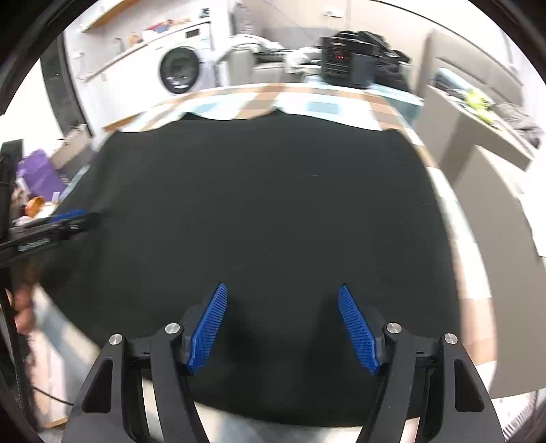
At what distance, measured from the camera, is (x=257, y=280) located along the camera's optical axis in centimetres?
16.0

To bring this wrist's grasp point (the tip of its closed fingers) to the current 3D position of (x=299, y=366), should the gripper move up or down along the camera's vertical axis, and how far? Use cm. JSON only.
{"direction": "down", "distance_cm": 5.2}

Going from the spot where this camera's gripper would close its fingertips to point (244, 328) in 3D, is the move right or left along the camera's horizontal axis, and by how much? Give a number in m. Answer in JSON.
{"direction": "left", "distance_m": 0.028}

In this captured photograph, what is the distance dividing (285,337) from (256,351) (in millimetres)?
23

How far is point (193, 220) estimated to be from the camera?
0.644ft

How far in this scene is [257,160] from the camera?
247 millimetres

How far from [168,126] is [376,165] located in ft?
1.27

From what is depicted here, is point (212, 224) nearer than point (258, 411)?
No

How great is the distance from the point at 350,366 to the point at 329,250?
9.5cm

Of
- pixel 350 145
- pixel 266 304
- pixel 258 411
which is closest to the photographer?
pixel 258 411

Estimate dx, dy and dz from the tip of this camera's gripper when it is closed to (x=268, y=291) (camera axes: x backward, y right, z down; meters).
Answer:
(-0.026, -0.011, 0.006)

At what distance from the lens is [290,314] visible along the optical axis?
0.14m

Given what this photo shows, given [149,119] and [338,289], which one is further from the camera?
[149,119]

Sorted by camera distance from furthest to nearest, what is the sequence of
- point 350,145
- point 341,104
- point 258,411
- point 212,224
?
point 341,104 → point 350,145 → point 212,224 → point 258,411

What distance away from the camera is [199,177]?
234 mm

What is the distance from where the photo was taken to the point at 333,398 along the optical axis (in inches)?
4.18

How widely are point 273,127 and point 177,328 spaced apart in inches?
12.08

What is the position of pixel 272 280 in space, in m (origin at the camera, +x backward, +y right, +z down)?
(-0.160, -0.007, 0.035)

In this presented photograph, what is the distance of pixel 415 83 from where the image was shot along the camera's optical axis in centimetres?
178.6

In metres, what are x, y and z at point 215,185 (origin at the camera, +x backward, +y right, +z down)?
(-0.224, -0.074, -0.058)

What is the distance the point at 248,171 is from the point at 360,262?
0.16 m

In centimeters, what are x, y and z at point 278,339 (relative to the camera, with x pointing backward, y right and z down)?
(-13.4, -0.2, 7.2)

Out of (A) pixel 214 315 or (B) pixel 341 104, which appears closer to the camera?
(A) pixel 214 315

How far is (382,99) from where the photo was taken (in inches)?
19.00

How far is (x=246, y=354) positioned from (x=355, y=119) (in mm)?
447

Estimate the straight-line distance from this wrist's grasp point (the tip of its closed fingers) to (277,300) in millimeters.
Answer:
24

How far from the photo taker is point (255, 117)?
0.33 m
